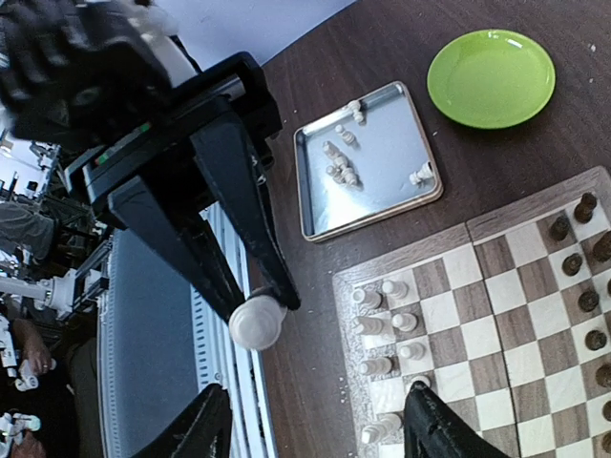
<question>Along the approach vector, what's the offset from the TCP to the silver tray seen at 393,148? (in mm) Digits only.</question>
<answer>302</answer>
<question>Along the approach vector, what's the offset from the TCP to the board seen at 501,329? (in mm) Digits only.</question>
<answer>104</answer>
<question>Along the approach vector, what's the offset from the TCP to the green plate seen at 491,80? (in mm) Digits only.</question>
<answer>282</answer>
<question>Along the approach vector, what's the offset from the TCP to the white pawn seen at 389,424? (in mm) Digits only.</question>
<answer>80</answer>
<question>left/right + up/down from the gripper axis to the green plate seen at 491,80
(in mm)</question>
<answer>right 201 / up 117</answer>
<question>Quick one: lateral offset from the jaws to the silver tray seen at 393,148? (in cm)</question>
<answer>right 9.3</answer>
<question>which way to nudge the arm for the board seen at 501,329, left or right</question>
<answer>right</answer>
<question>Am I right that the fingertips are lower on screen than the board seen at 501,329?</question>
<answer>yes</answer>
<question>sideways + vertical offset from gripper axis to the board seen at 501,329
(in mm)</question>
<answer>right 148 / down 74</answer>
